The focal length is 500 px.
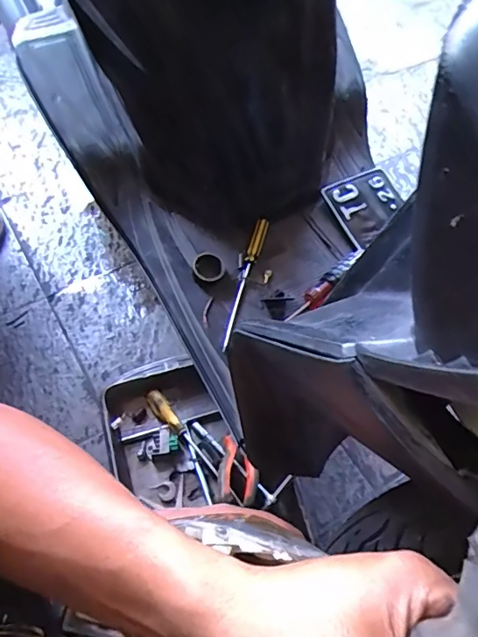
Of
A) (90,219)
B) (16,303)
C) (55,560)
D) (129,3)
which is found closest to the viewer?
(55,560)

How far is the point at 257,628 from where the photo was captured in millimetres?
194

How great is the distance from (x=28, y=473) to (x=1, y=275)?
2.554 ft

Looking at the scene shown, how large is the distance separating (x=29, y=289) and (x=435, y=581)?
2.939 ft

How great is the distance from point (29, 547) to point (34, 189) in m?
1.006

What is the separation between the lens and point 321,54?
0.588 metres

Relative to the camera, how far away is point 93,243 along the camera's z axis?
101.4 cm

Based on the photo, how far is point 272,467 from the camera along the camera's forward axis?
1.829 feet

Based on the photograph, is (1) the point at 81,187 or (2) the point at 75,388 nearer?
(2) the point at 75,388

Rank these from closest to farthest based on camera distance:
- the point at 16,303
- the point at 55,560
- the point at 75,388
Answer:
the point at 55,560 < the point at 75,388 < the point at 16,303

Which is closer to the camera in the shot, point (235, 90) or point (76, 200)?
point (235, 90)

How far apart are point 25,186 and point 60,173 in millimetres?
81

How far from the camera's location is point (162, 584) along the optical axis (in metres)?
0.216

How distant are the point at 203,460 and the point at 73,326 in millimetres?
347

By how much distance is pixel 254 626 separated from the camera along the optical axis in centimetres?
19.4

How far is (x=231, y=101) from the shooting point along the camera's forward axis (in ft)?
1.709

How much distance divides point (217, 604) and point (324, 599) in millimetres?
43

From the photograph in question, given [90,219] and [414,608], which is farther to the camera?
[90,219]

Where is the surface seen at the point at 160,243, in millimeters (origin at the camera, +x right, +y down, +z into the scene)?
(-95, -91, 610)

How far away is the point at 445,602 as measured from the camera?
0.192 metres

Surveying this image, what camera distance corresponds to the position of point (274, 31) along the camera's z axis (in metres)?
0.544

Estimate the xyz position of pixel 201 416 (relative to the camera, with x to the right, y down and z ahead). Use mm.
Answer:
(-59, 157, 798)

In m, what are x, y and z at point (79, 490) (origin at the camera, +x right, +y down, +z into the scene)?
(-0.082, 0.089, 0.258)
